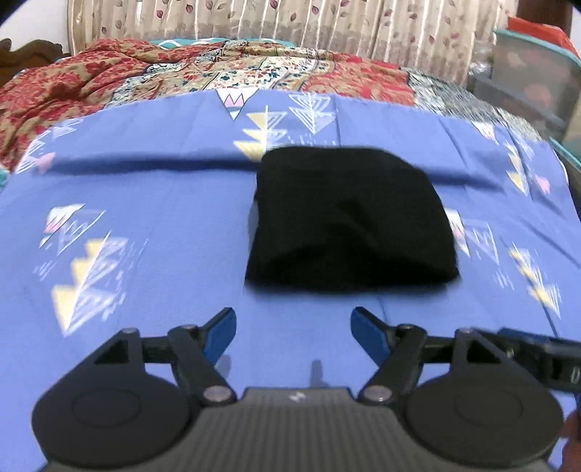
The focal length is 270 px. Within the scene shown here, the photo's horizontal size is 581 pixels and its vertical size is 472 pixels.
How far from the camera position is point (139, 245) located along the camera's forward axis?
28.0 cm

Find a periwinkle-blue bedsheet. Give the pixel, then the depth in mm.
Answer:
(163,196), 348 mm

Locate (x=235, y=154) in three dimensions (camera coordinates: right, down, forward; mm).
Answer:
(-96, -147, 392)

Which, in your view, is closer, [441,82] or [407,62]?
[441,82]

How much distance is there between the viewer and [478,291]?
0.889 ft

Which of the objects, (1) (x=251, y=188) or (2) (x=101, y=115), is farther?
(2) (x=101, y=115)

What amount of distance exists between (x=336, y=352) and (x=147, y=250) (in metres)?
0.231

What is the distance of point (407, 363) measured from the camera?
0.071 metres

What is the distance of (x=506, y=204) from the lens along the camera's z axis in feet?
1.395

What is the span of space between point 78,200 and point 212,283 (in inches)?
12.03

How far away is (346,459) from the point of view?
0.039 meters

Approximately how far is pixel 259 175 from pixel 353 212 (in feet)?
0.344

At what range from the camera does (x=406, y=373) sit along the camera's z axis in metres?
0.066

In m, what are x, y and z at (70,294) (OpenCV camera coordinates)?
(-0.243, 0.048, 0.210)

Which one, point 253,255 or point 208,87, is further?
point 208,87

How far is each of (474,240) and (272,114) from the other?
386mm

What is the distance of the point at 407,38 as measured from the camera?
2.841 feet

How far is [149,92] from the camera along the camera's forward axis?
448mm
